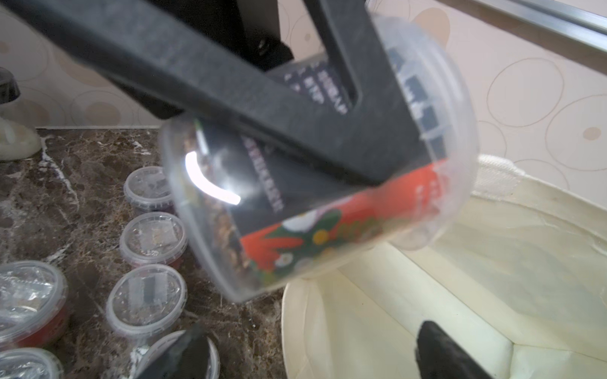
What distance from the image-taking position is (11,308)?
0.735ft

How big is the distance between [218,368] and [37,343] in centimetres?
16.7

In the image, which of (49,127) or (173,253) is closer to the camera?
(173,253)

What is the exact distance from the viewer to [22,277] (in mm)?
241

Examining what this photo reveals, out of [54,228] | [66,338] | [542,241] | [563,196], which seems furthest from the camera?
[54,228]

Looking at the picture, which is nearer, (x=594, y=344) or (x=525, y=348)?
(x=594, y=344)

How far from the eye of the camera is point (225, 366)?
0.970 feet

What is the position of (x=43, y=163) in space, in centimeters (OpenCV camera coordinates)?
(-40.0, -3.7, 40.4)

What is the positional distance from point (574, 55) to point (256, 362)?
0.608 metres

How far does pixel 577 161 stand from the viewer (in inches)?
15.05

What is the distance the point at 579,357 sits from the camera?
302mm

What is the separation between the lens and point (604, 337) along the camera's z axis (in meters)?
0.257

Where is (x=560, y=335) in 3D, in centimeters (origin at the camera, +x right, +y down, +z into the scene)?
(33.2, 17.5, 31.3)

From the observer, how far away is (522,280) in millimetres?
303

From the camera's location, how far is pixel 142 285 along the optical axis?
27.2 cm

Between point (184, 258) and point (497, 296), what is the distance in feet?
1.508

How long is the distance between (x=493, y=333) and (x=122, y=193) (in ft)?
2.084
